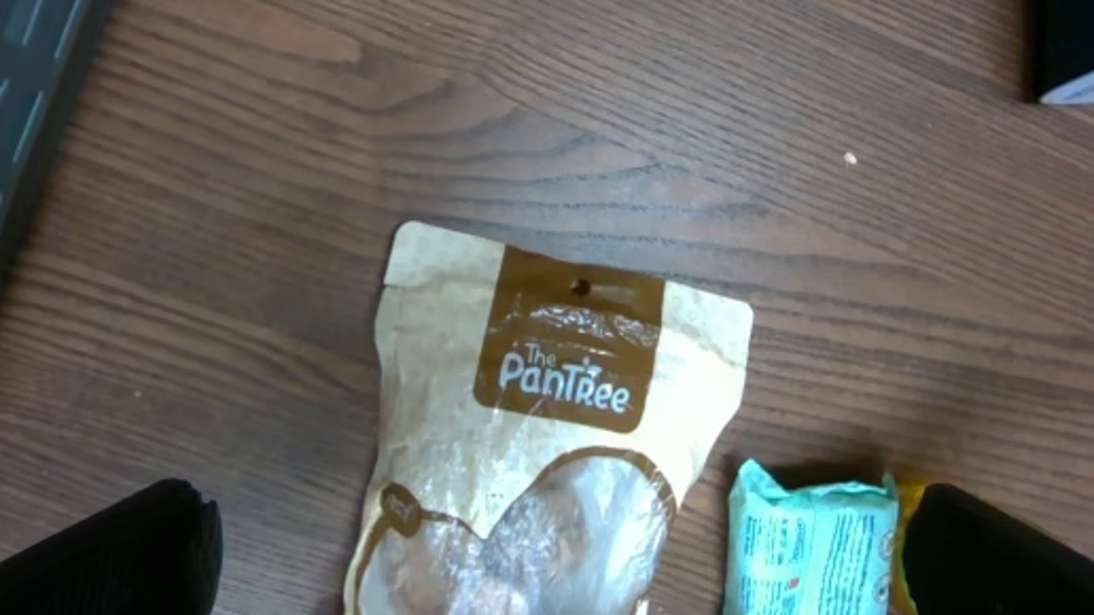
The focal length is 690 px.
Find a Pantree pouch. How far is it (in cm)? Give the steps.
Pixel: (565, 365)
Endpoints: (381, 443), (681, 500)
Size in the image = sqrt((681 - 381)^2 + (500 - 443)^2) = 305 px
Physical size: about 12.7 cm
Distance = focal length * physical size / size in the image = 690 * 12.7 / 305 = 28.7 cm
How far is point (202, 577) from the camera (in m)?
0.09
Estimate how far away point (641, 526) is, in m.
0.29
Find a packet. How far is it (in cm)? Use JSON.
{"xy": [815, 535], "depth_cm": 28.9}
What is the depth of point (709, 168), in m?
0.30
